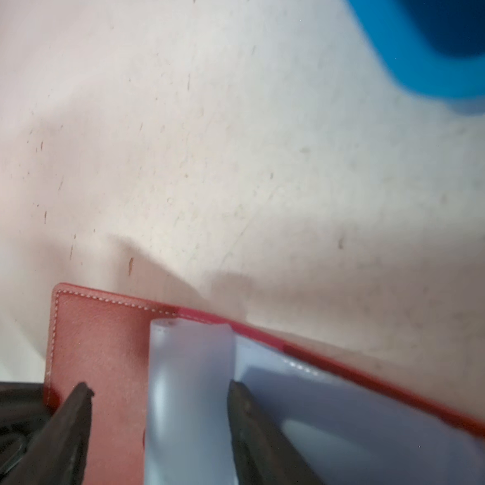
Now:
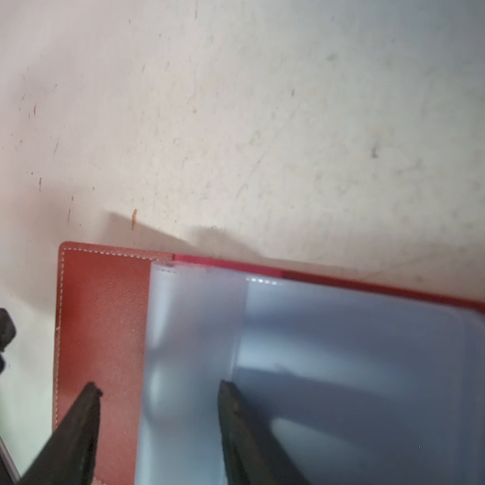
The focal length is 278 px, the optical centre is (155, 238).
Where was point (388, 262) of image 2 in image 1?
[352, 347]
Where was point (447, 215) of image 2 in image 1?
[401, 312]
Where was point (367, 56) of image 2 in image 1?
[335, 155]
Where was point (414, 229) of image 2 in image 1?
[373, 319]
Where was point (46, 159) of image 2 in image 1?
[52, 194]
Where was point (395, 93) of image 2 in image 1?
[358, 193]
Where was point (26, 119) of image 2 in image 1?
[34, 153]
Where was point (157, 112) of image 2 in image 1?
[153, 170]
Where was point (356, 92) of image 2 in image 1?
[326, 186]
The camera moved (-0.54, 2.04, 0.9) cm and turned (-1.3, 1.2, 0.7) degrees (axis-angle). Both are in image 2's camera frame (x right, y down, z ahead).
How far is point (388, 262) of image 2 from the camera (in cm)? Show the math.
In image 1: (352, 347)
Lens distortion: small, but non-square pixels can throw off triangulation
Depth ≈ 7.1 cm
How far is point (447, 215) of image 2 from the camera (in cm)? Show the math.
In image 1: (401, 312)
Lens distortion: small
Corrected for the turn = (401, 312) rotated by (1.3, -1.2, -0.7) degrees = (390, 301)
Parallax in y = 301 − 215 = 86 px
Pixels from centre = 301 − 238 = 63 px
Depth = (focal length × move down − pixels from centre × move ahead) ÷ parallax = (278 × 2.04 − 63 × 0.9) ÷ 86 = (567.12 − 56.7) ÷ 86 = 510.42 ÷ 86 = 5.9 cm
